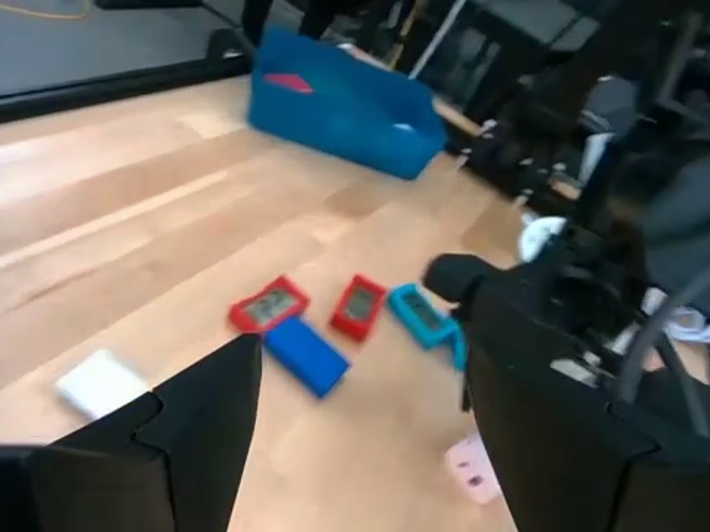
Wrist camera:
Is it the spot at 463,160 or the spot at 283,173 that's farther from the camera? The spot at 463,160, by depth.
I'd like the distance from the camera to the spot at 120,210. Close to 40.6 centimeters.
Hey, which is nearer the camera, the spot at 19,79 or the spot at 195,225? The spot at 195,225 is nearer.
Depth reading at the spot at 296,417? 33.9 centimeters or so.
How far from the spot at 296,417 is the spot at 195,225? That's roughly 20.2 centimeters.
